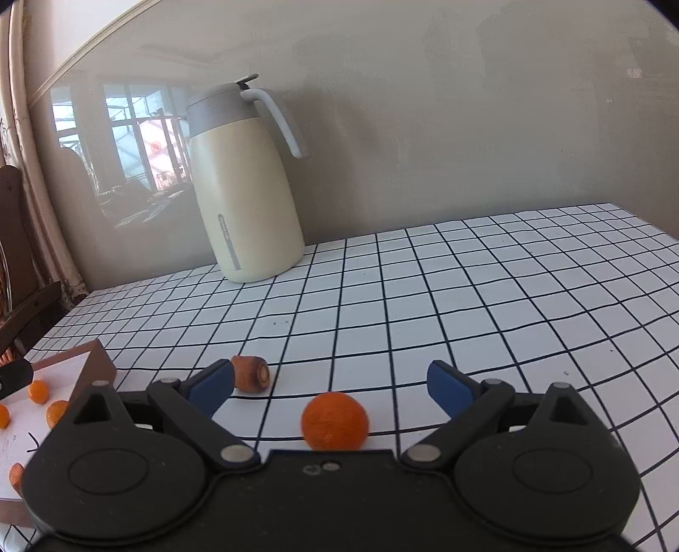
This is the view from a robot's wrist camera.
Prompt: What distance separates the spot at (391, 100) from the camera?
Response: approximately 41.6 cm

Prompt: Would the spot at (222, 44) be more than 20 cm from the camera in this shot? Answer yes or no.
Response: yes

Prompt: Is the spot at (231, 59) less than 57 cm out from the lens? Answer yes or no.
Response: yes

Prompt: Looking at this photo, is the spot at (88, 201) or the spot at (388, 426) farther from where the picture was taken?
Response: the spot at (88, 201)

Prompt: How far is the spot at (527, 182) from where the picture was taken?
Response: approximately 44.5 cm

